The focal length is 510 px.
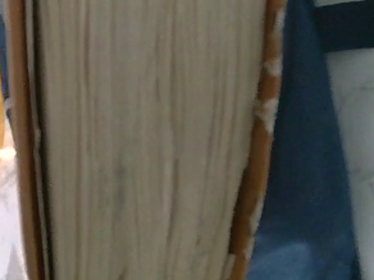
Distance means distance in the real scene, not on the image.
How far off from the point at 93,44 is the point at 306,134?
0.632 ft

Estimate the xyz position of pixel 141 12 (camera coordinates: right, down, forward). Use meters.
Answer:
(-0.005, -0.014, 0.054)

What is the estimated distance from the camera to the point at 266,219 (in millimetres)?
230

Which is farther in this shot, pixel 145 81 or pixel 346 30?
pixel 346 30

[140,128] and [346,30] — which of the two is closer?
[140,128]

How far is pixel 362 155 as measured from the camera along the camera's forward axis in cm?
26.9

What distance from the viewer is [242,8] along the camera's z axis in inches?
2.24

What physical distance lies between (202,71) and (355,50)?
230 millimetres

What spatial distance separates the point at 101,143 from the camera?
2.21 inches

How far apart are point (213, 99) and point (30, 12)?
2.2cm

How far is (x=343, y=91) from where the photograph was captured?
275 millimetres

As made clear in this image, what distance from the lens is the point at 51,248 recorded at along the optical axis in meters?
0.06

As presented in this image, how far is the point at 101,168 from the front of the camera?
57 mm

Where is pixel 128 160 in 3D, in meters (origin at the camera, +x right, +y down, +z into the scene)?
(-0.007, 0.002, 0.057)

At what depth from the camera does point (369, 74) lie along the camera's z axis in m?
0.26

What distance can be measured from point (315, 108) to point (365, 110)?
0.127 ft

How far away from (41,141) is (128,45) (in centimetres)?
1.4

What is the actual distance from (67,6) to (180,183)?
0.078ft

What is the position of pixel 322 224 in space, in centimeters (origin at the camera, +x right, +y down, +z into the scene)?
(5.9, 3.8, 23.5)

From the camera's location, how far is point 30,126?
54mm
